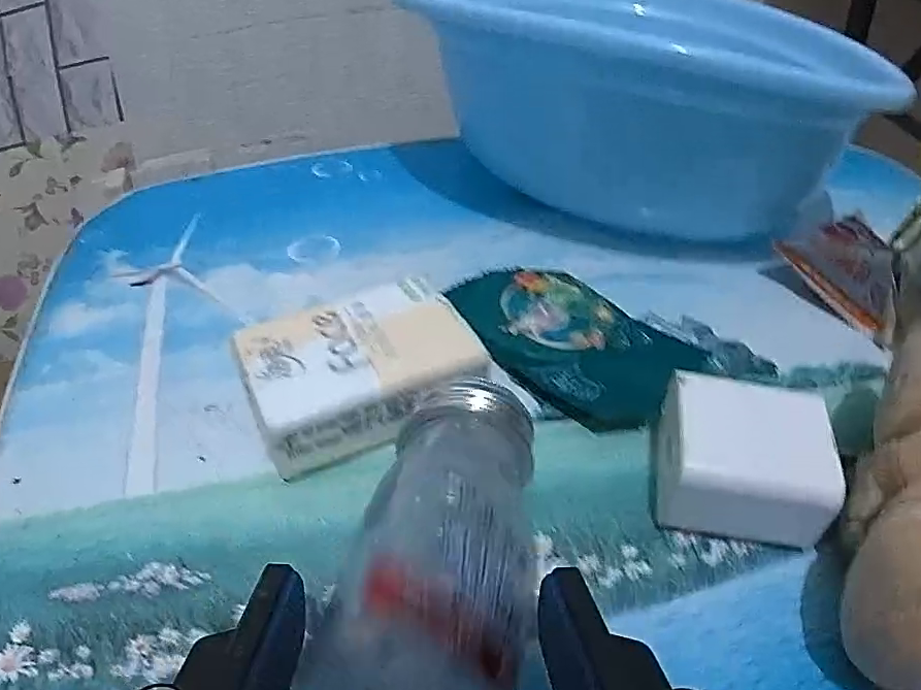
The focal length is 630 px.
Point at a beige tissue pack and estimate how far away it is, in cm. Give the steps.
Pixel: (336, 376)
Edge pixels: (252, 408), (470, 329)
Span in pixels = sqrt((470 - 252)^2 + (408 - 329)^2) = 232 px
Real span ≈ 6.3 cm
Depth = focal length * real span / span in pixels = 630 * 6.3 / 232 = 17.1 cm
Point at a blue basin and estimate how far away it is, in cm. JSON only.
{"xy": [657, 106], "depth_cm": 18.8}
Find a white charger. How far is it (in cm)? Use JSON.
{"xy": [743, 456], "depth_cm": 13.7}
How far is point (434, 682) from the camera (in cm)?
9.0
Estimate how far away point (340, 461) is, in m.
0.17
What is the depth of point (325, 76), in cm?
72.0
